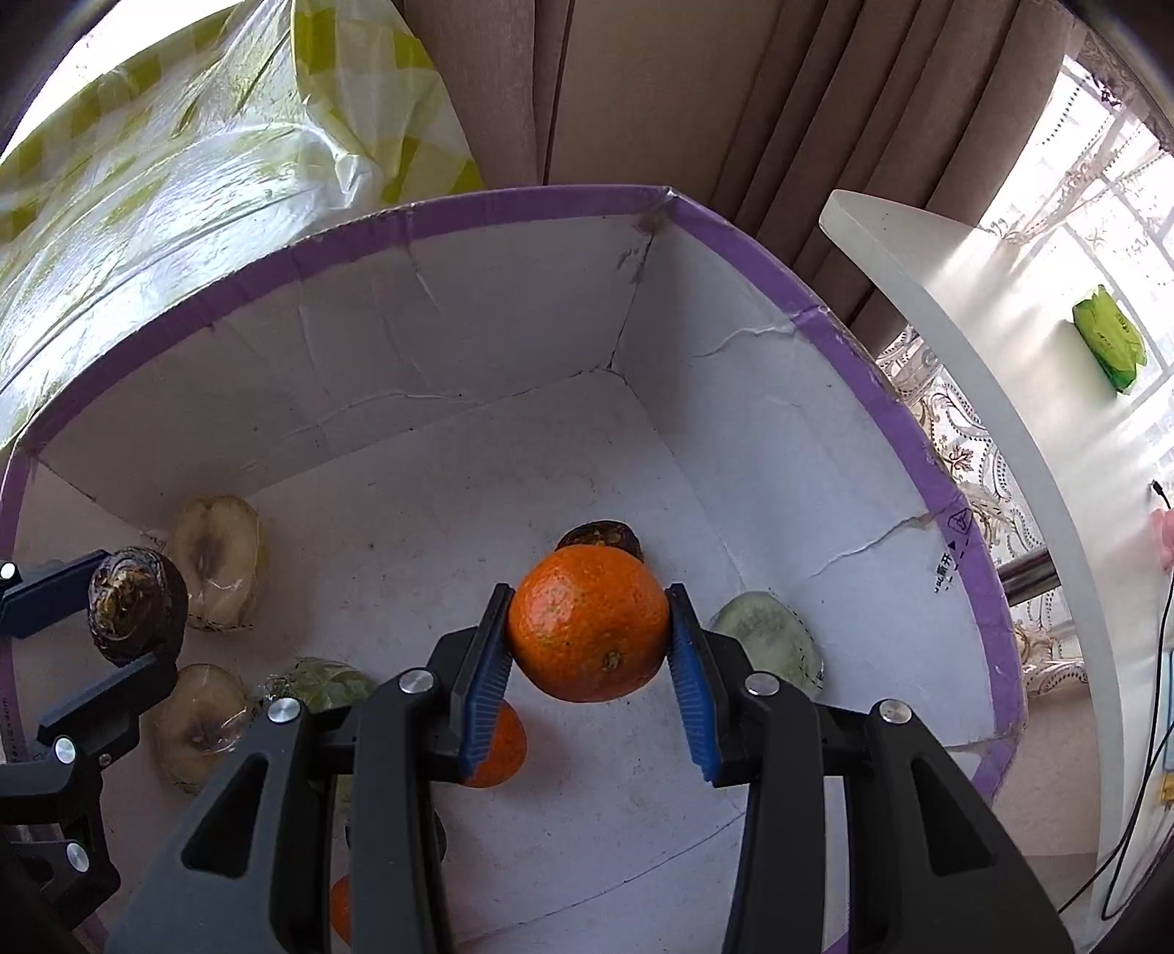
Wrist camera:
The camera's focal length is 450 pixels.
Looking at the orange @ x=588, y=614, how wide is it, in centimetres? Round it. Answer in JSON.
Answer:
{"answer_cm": 4}
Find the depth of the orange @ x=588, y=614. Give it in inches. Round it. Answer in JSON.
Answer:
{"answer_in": 4}
